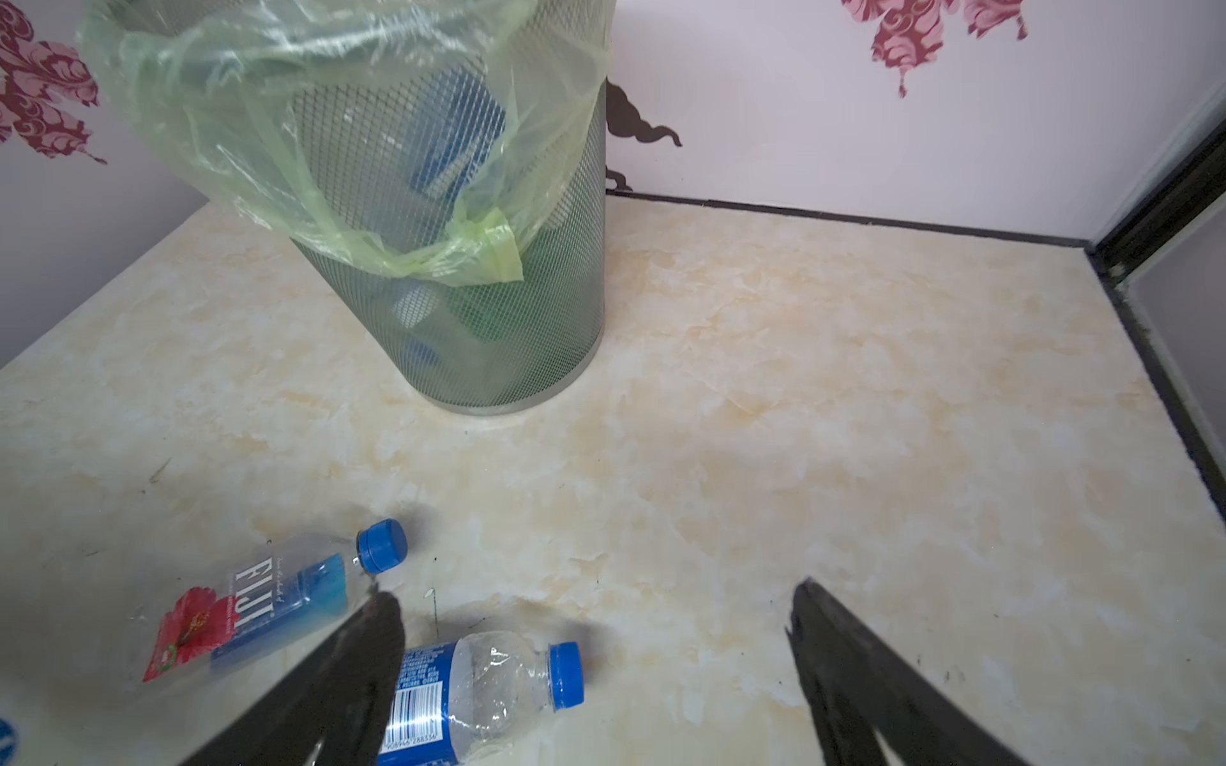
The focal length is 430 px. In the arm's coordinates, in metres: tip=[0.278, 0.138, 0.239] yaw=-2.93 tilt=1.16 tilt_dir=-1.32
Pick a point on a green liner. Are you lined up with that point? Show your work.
Green liner: at (271, 143)
Going straight down, the gripper lands at: (623, 693)
Gap right in the image ~ -0.122 m
Gap up in the image ~ 0.150 m
Image right, in the arm's axes = (cos(yaw), sin(yaw)) = (cos(-2.93), sin(-2.93)) = (-0.978, -0.210)
Image up, in the arm's axes = (-sin(yaw), cos(yaw)) = (0.210, -0.978)
Move = gap right * image right + gap up * image up = -0.122 * (-0.978, -0.210) + 0.150 * (0.210, -0.978) = (0.151, -0.121) m
Target = tip + move = (0.278, 0.138) + (0.151, -0.121) = (0.429, 0.017) m
Length of the move = sqrt(0.151**2 + (-0.121)**2) = 0.193 m
Lined up (within 0.02 m)? 0.193 >= 0.02, so no
